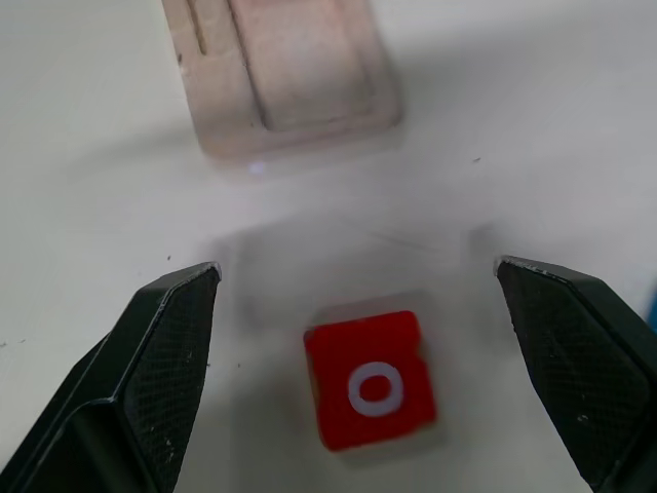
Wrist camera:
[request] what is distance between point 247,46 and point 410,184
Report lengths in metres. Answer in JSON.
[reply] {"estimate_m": 0.07}
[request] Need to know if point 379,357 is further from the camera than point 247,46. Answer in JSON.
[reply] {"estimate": false}
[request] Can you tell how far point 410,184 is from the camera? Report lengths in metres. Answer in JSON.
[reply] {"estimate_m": 0.14}
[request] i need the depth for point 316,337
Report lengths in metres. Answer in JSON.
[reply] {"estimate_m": 0.11}
